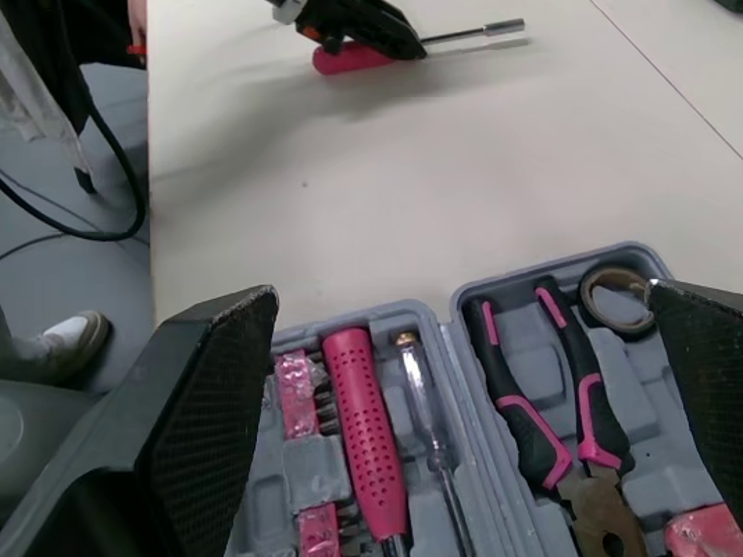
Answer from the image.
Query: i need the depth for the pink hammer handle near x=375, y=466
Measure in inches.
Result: 9.6 in.
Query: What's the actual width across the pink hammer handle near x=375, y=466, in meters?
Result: 0.022 m.
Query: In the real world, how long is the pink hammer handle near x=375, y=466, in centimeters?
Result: 10.1 cm.
